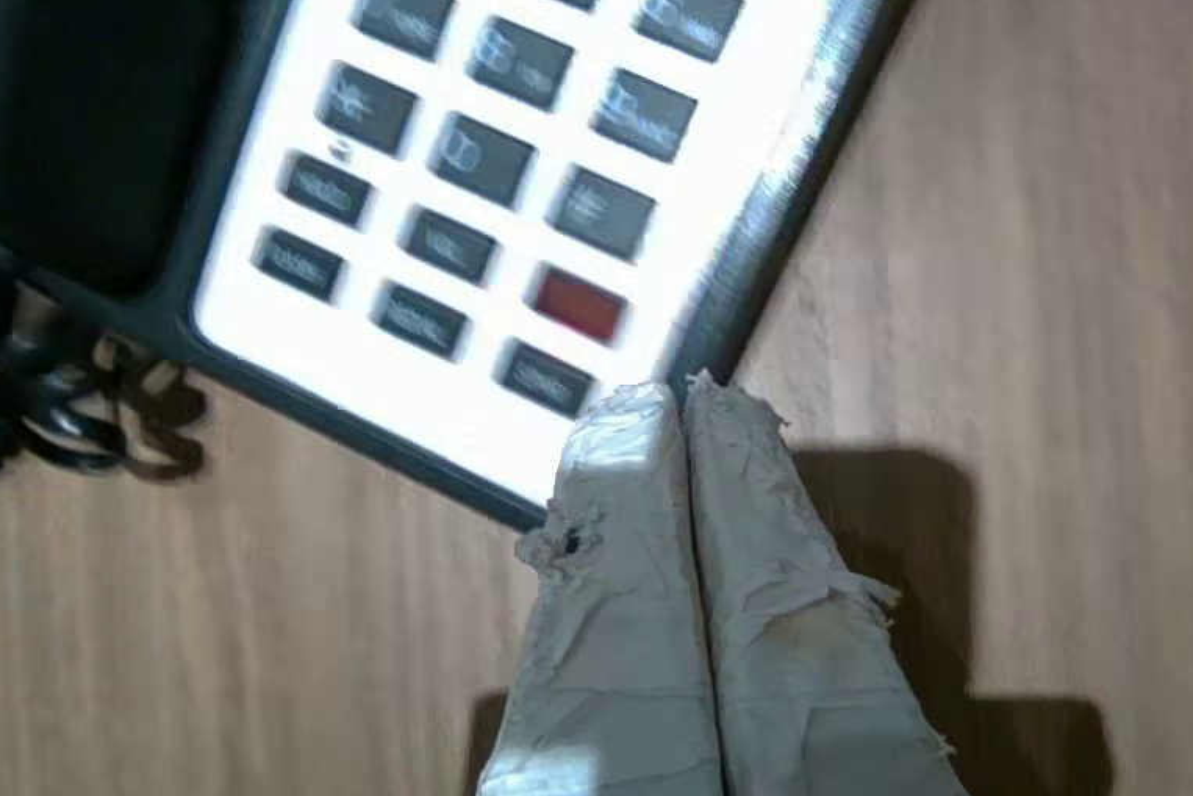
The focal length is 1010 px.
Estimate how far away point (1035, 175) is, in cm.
17.2
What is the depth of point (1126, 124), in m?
0.168
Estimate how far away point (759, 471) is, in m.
0.101
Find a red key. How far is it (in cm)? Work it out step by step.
Position in the image: (580, 301)
Edges: (538, 287), (616, 323)
Apparent size = √((616 − 538)² + (323 − 287)²) = 86 px
True size ≈ 1.3 cm
Distance from the camera = focal length × true size ÷ apparent size = 1010 × 1.3 ÷ 86 = 15.3 cm
